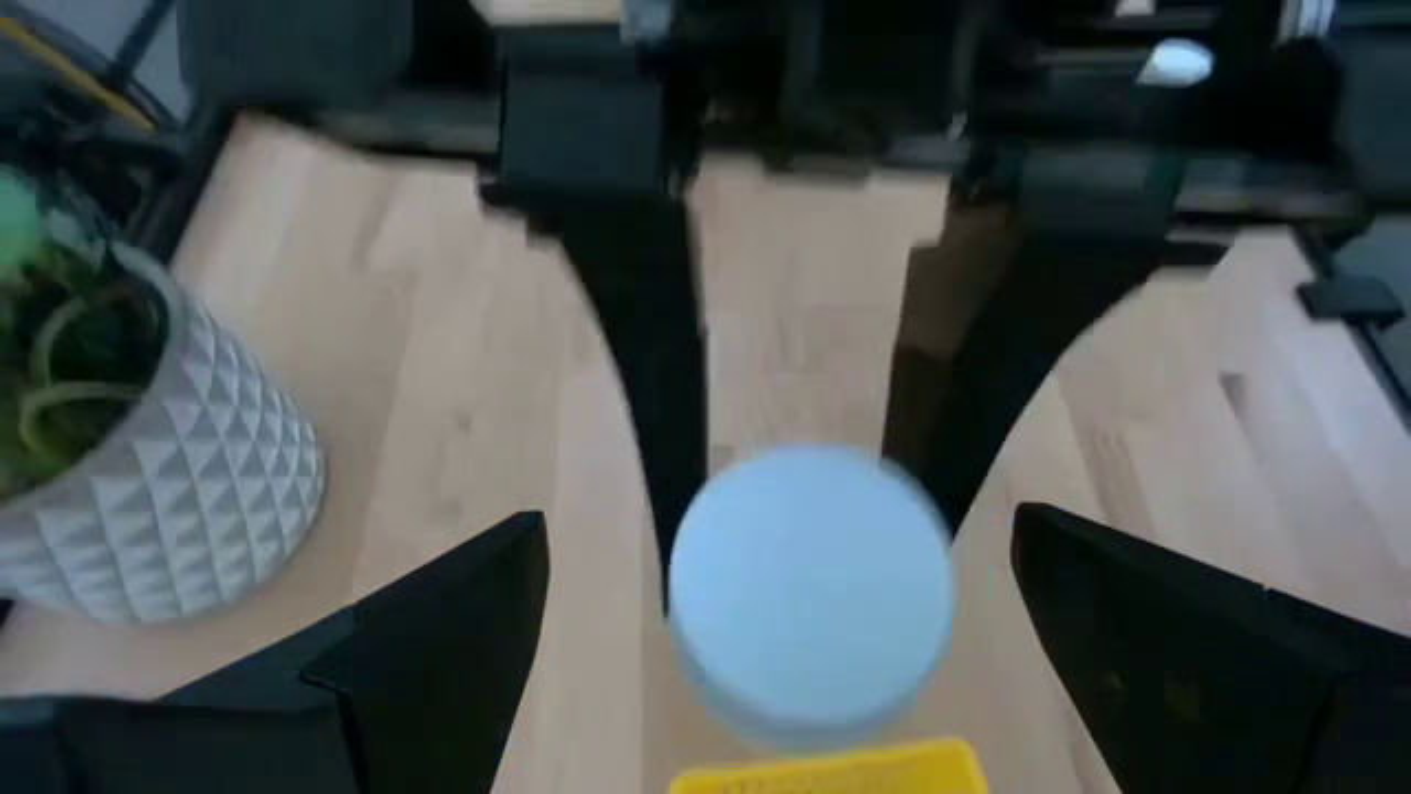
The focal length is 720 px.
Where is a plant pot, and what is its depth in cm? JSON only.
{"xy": [148, 537], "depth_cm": 27.2}
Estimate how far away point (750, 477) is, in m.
0.093
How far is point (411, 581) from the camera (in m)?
0.080
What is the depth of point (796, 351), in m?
0.416
